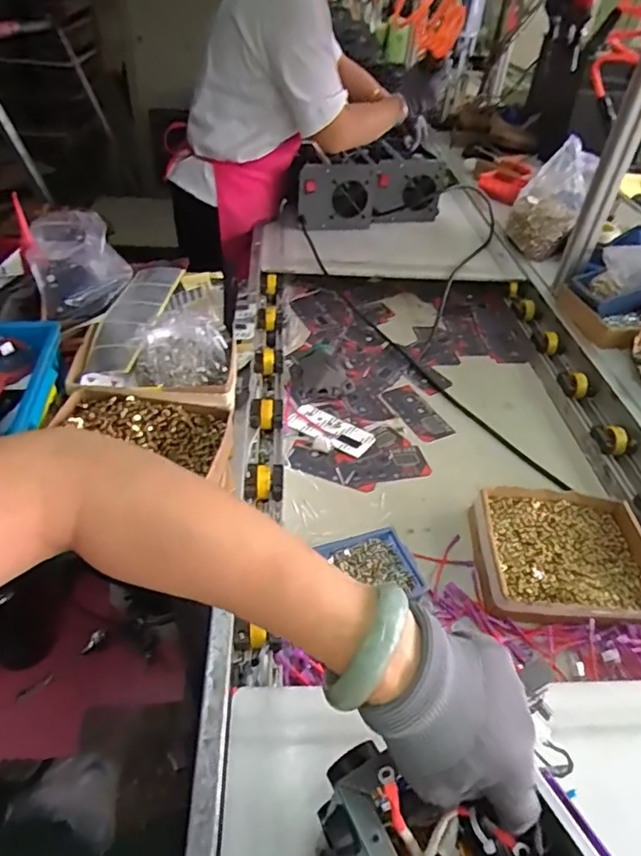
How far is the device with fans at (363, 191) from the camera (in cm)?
137.4
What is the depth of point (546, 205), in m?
1.235
